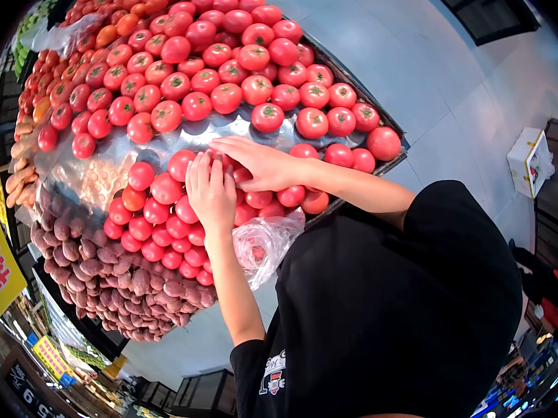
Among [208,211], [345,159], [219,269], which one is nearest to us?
[208,211]

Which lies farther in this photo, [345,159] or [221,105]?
[345,159]

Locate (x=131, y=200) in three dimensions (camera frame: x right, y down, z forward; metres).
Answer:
(-0.345, -0.023, 0.414)

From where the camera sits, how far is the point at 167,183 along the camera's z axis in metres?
0.414

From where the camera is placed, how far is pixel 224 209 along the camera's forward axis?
38.0 cm

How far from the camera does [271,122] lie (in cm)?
42.1

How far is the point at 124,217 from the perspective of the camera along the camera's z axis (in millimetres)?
439

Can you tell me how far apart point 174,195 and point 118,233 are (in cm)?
22.9

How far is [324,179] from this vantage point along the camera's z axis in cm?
37.1

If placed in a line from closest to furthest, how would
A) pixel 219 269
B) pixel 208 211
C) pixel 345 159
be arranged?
1. pixel 208 211
2. pixel 219 269
3. pixel 345 159

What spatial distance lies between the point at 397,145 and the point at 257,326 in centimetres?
55.1

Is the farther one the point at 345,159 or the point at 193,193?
the point at 345,159

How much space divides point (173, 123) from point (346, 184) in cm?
35.5

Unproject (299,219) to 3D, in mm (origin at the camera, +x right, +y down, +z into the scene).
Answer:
(55, 29, 558)

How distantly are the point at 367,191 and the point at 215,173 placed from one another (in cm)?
27.6

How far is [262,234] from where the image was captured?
0.459 m

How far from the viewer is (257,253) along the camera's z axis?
1.968ft

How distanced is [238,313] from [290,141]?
396 mm

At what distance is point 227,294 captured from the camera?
0.412 metres

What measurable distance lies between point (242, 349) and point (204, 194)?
31.0 centimetres

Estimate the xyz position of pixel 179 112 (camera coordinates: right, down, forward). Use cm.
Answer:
(-20.2, -19.7, 37.0)

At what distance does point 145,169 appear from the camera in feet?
1.311

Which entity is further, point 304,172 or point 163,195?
point 163,195
